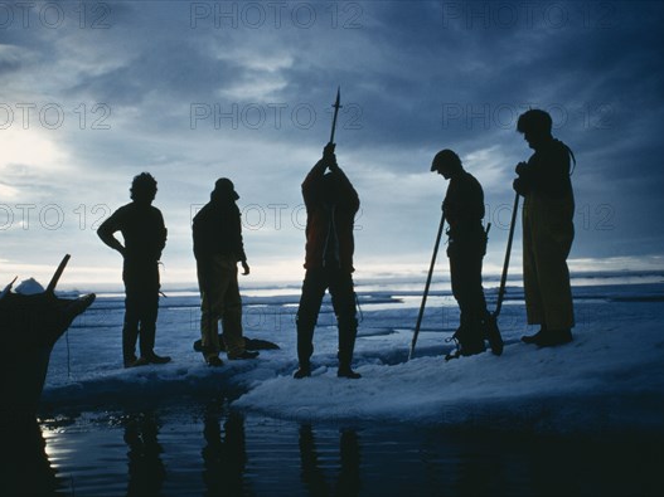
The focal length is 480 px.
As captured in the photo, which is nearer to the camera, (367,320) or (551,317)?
(551,317)

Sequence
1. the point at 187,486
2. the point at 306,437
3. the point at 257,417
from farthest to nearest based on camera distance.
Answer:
the point at 257,417
the point at 306,437
the point at 187,486

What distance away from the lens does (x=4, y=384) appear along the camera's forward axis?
10.9 ft

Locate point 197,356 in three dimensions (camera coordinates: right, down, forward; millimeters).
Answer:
(-2129, 1710, 7478)

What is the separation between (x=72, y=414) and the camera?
4470mm

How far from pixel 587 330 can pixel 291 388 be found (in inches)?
108

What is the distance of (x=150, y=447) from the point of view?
328 cm

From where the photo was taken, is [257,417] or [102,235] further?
[102,235]

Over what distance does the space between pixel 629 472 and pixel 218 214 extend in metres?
5.09

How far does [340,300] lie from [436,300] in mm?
24616

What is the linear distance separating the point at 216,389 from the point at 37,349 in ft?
8.20

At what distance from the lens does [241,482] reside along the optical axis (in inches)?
102

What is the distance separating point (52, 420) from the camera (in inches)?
165

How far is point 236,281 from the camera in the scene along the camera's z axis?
664 cm

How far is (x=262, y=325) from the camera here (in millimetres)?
14032

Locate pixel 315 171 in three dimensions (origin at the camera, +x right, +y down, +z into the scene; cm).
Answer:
(-17, -77, 481)

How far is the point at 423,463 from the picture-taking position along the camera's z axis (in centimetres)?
285

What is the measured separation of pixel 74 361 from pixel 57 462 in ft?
18.1

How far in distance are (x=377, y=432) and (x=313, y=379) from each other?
129 cm

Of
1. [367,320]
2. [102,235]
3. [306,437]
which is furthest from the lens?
[367,320]

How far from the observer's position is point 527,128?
429cm

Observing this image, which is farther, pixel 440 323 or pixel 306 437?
pixel 440 323

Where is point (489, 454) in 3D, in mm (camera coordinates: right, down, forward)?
(959, 1262, 2965)
